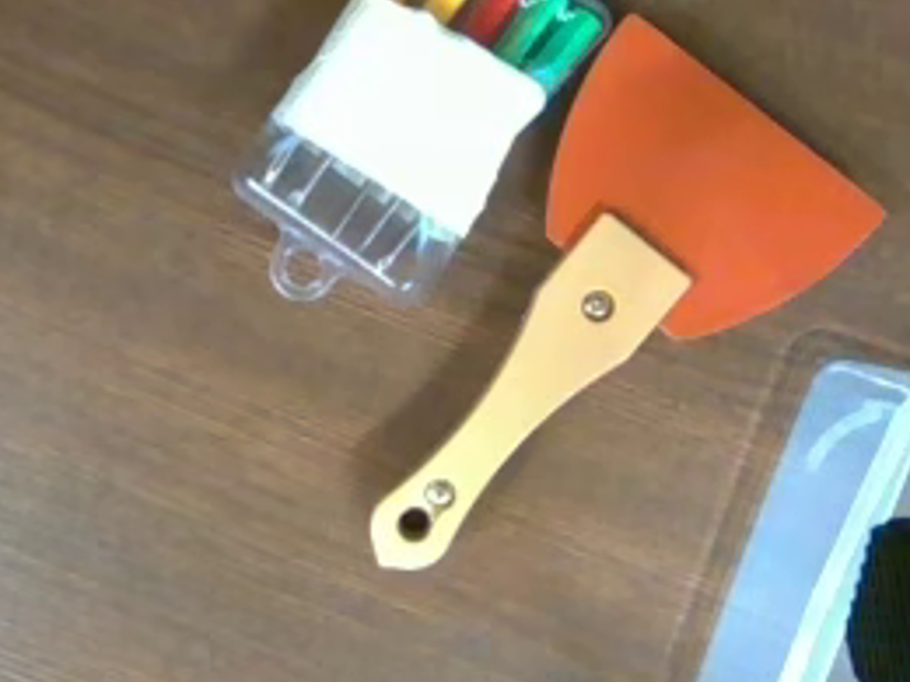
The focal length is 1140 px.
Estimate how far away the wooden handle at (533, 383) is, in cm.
35.4
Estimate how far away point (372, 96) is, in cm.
34.2
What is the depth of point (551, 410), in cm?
35.0
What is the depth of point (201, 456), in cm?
37.7
